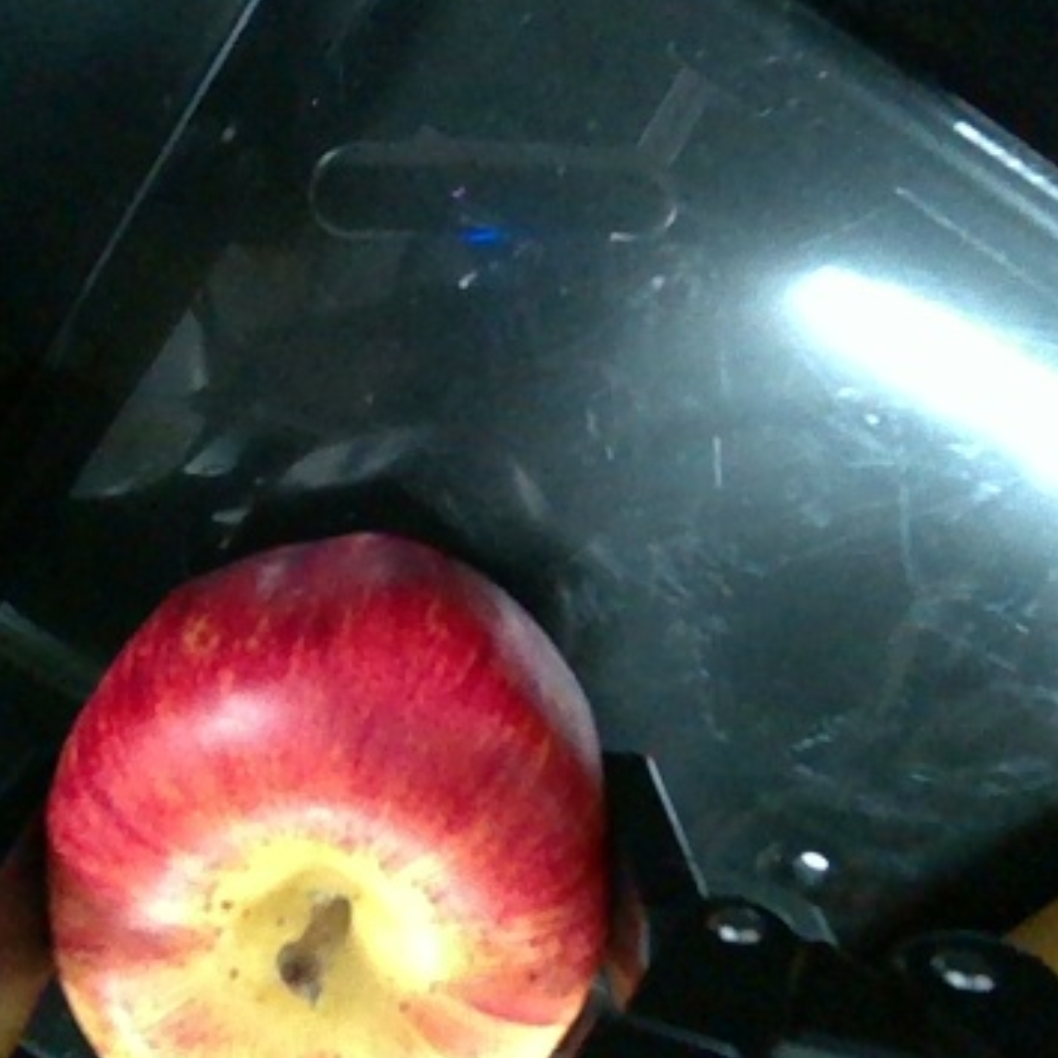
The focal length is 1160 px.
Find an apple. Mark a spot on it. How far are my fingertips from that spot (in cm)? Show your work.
Where the fingertips would meet: pixel (336, 843), depth ≈ 16.4 cm
Apple: pixel (329, 794), depth ≈ 12.2 cm
Ahead = object depth - fingertip depth = 12.2 - 16.4 = -4.2 cm
Right of the fingertips ≈ 0.2 cm
Down from the fingertips ≈ -2.1 cm
Straight-line distance = √(ahead² + right² + down²) = √((-4.2)² + 0.2² + (-2.1)²) = 4.7 cm
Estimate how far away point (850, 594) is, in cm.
17.8
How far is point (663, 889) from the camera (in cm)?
12.2
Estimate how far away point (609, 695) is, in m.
0.185
